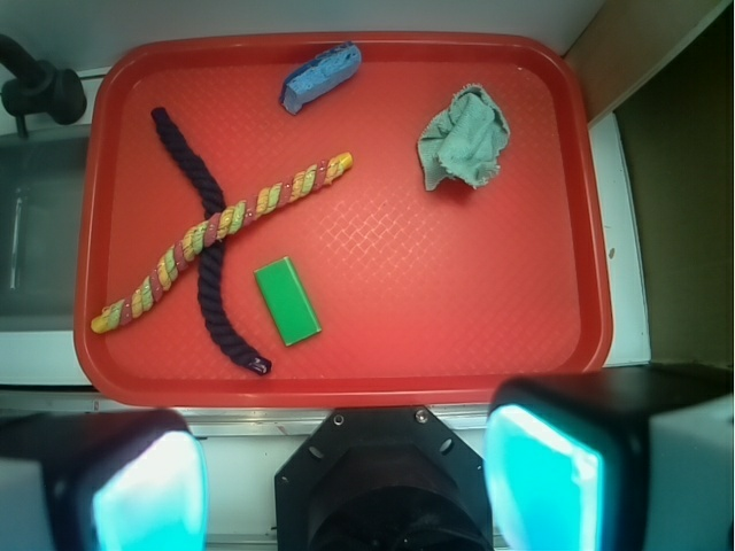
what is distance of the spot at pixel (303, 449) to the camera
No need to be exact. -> approx. 26 centimetres
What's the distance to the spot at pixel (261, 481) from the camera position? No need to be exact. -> approx. 27 centimetres
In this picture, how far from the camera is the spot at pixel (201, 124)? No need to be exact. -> approx. 31 centimetres
